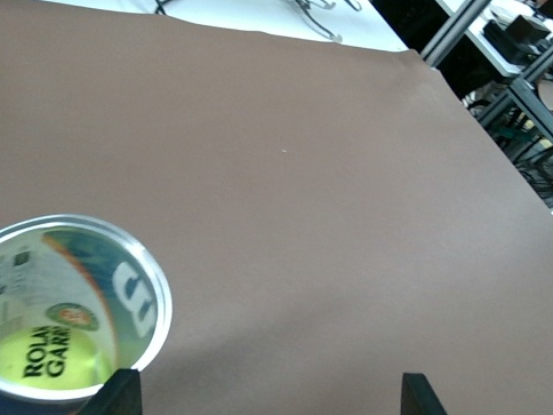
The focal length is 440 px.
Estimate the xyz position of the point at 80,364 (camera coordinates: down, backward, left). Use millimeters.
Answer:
(78, -220, 97)

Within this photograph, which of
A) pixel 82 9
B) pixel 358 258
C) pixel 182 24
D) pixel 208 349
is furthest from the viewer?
pixel 182 24

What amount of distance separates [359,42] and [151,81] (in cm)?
58.7

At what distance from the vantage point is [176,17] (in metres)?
0.703

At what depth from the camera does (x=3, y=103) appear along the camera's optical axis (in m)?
0.463

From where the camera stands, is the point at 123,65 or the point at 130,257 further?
the point at 123,65

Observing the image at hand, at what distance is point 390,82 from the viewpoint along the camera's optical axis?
0.940m

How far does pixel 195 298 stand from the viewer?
42.9cm

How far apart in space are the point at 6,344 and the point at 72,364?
0.102 ft

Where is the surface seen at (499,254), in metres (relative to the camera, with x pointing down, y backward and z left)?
(0.080, -0.738, -0.385)

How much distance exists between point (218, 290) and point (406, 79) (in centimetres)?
74.3

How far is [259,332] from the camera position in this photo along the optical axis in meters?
0.438

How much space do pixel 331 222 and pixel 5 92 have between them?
394 millimetres

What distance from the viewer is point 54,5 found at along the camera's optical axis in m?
0.586

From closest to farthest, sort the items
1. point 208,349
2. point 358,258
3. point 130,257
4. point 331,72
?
1. point 130,257
2. point 208,349
3. point 358,258
4. point 331,72

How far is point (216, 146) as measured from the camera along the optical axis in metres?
0.570

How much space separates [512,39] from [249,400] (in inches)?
67.07

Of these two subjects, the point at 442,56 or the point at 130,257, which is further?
the point at 442,56

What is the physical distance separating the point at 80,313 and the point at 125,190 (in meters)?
0.256

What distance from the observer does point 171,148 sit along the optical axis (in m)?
0.533

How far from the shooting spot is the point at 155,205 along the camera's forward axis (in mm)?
473

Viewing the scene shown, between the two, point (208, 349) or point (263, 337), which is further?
point (263, 337)

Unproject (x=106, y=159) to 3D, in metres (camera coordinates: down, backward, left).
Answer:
(-0.050, -0.480, 0.179)
